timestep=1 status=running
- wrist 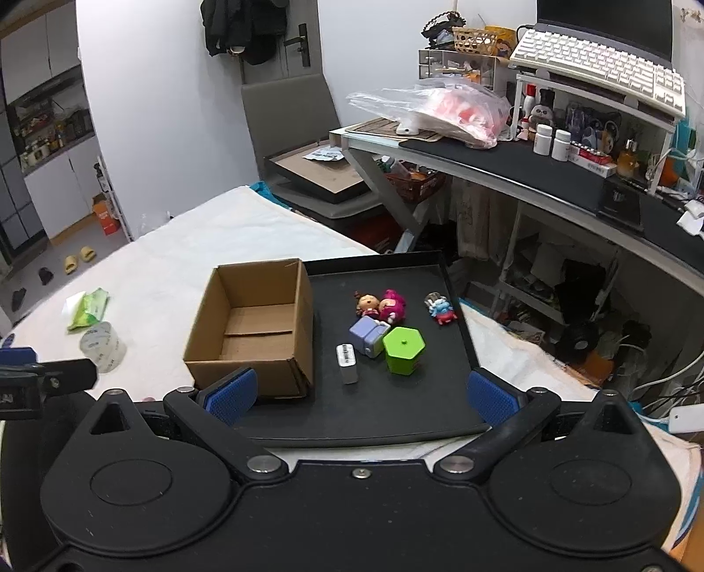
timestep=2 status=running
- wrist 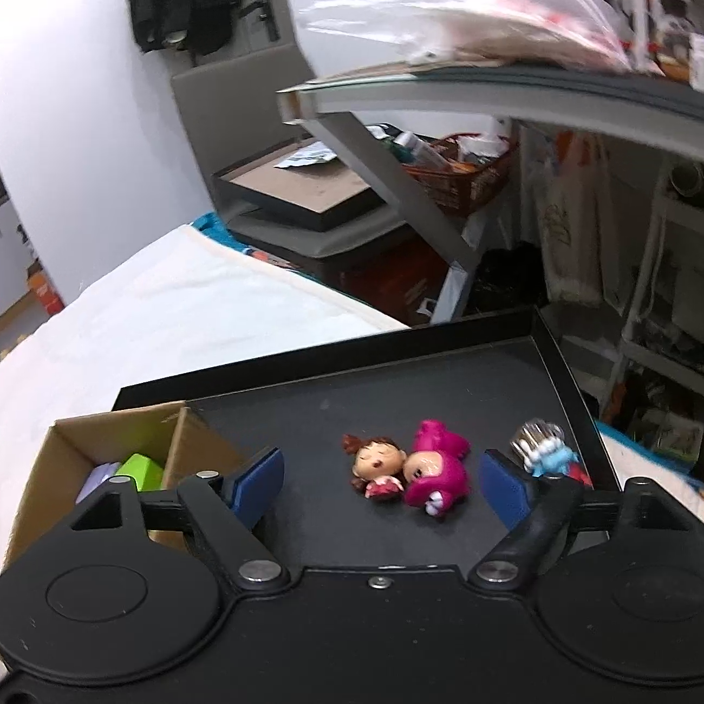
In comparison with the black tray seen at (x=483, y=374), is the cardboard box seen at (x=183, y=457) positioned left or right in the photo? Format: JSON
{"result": "left"}
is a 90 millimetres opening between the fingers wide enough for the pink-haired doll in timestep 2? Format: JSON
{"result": true}
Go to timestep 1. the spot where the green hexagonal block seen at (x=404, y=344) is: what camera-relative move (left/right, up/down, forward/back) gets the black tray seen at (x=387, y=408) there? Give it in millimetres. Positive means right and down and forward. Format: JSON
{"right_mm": 24, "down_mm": -83, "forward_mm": 20}
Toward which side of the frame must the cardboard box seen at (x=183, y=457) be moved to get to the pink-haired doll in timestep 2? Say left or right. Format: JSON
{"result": "right"}
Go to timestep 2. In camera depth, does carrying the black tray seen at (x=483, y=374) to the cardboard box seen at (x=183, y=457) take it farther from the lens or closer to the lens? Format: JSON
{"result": "closer"}
